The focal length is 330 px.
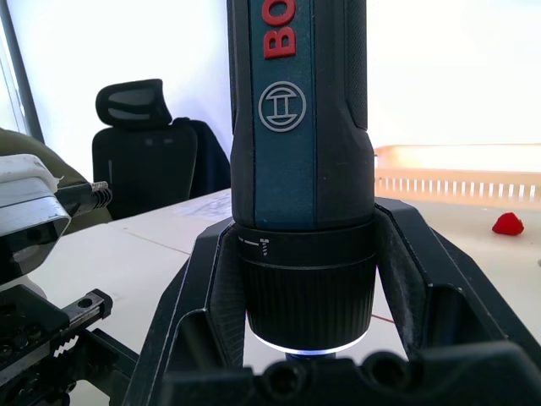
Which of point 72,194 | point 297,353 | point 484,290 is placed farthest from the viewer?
point 72,194

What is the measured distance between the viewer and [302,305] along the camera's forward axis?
0.081 m

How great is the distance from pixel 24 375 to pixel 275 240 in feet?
0.445

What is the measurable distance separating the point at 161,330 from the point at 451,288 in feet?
0.178

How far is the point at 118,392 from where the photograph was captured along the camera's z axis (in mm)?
143

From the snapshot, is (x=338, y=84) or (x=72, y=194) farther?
(x=72, y=194)

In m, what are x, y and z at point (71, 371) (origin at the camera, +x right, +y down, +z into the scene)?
(-0.093, 0.080, 0.152)

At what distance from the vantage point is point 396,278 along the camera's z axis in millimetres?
73

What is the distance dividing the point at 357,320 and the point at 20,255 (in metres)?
0.121

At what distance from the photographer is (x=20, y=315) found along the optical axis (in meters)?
0.132

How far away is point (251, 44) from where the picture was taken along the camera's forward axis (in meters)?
0.076

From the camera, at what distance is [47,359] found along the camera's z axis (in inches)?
5.75

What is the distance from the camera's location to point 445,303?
61 millimetres

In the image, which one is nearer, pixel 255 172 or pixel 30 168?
pixel 255 172

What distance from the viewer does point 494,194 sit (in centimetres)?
47.8

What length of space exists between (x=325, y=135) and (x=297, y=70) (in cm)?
1.6

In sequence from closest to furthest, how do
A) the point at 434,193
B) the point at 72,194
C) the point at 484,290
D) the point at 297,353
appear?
1. the point at 484,290
2. the point at 297,353
3. the point at 72,194
4. the point at 434,193

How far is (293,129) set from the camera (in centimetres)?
7.5

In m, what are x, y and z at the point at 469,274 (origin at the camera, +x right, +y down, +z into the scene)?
(0.038, 0.014, 0.063)

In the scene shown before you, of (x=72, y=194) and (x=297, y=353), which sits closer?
(x=297, y=353)

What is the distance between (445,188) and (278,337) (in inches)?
20.06

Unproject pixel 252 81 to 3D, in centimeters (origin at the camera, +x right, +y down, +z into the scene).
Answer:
(-0.4, -2.8, 7.8)
